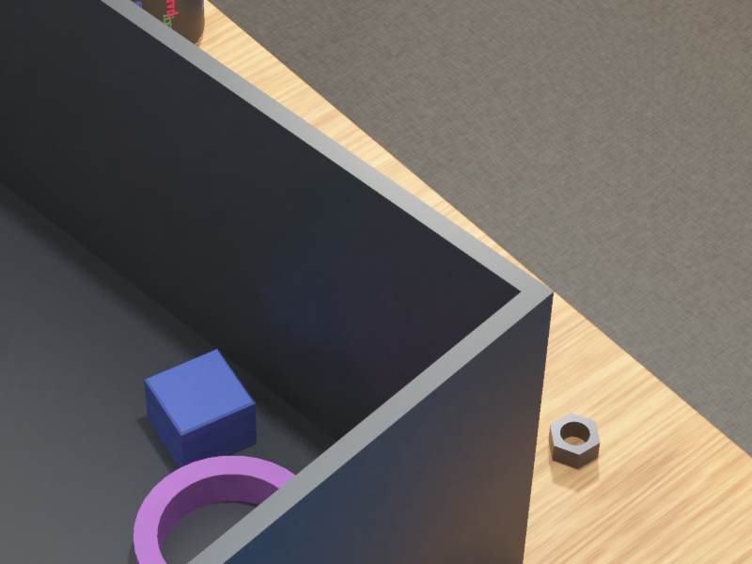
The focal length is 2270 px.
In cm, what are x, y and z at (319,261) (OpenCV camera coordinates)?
(-2.9, -1.0, 116.6)

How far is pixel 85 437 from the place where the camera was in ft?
4.13

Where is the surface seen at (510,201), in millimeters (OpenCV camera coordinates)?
(161, -96, 2711)

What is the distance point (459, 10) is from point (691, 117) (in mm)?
342

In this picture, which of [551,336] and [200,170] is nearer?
[200,170]

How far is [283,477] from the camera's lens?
1214 mm

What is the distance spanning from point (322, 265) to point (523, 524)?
170 mm

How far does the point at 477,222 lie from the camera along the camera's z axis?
268.7 cm

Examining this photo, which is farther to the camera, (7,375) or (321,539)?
(7,375)

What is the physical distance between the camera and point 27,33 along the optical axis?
1.26 metres

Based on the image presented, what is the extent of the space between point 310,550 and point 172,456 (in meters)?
0.26

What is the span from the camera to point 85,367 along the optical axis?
1294mm

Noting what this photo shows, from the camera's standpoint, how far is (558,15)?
2.94m

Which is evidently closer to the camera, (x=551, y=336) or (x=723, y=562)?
(x=723, y=562)

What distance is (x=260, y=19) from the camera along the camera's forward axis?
292.1 centimetres

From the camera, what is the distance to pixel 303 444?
4.134 feet

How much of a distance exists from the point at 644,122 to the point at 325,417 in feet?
5.29
